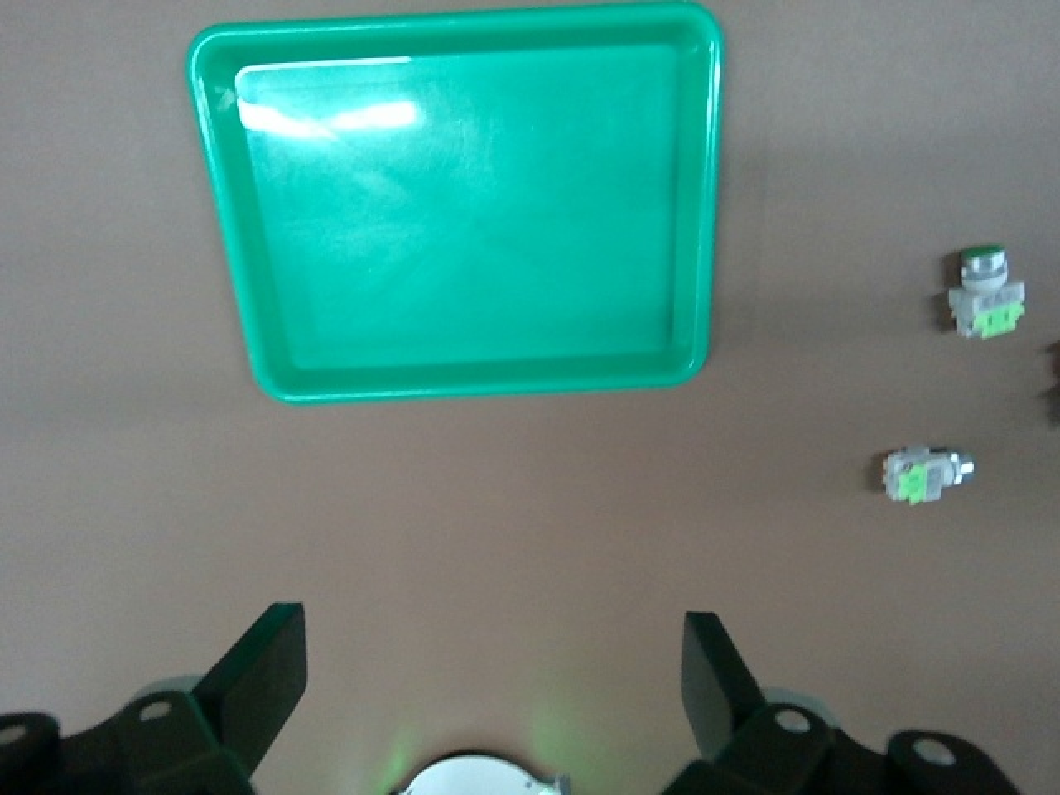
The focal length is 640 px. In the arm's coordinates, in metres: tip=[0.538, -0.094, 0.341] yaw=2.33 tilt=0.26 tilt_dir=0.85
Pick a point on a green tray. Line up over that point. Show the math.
Green tray: pixel (466, 199)
Where the gripper would land: (509, 334)
Error right in the image ≈ -0.027 m
Error up in the image ≈ 0.099 m
Image right, in the arm's axes = (cos(yaw), sin(yaw)) = (cos(2.33), sin(2.33)) = (-0.688, 0.725)
Image up, in the arm's axes = (-sin(yaw), cos(yaw)) = (-0.725, -0.688)
Move = error right × image right + error up × image up = -0.027 × (-0.688, 0.725) + 0.099 × (-0.725, -0.688) = (-0.053, -0.088) m
Goal = tip + move = (0.538, -0.094) + (-0.053, -0.088) = (0.485, -0.182) m
Distance to move = √((-0.053)² + (-0.088)²) = 0.103 m
Already lined up (within 0.02 m)? 0.103 ≥ 0.02, so no
